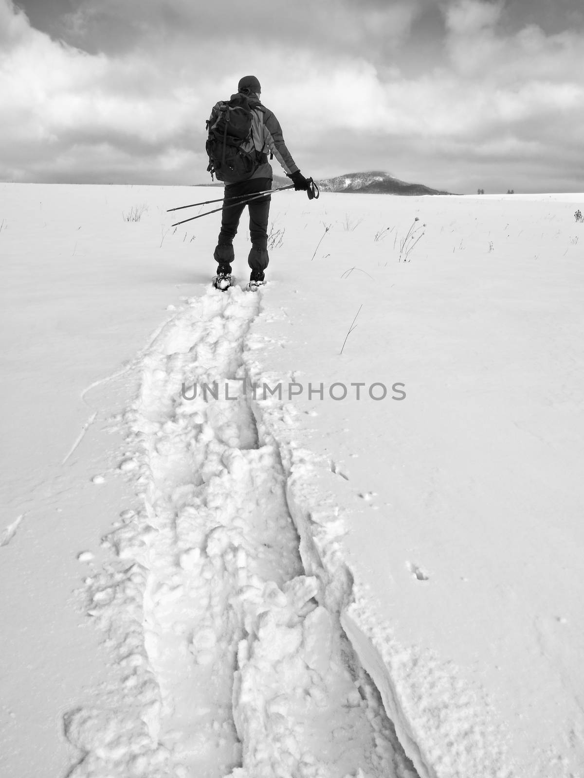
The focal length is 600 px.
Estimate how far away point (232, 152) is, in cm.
481.7
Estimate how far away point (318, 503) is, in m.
2.572
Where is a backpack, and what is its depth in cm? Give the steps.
Position in the image: (233, 141)
Endpoints: (231, 183), (233, 95)
Size in pixels = √((233 − 231)² + (183 − 95)²) = 88 px
Real size ≈ 69.6 cm
Distance = focal length × real size ÷ size in pixels = 600 × 69.6 ÷ 88 = 474.5 cm
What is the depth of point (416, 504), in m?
2.570
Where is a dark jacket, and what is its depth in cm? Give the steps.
Position in the image: (266, 139)
Endpoints: (235, 95), (286, 173)
Size in pixels = √((286 − 235)² + (173 − 95)²) = 93 px
Real size ≈ 75.2 cm
Distance = focal length × real size ÷ size in pixels = 600 × 75.2 ÷ 93 = 485.2 cm
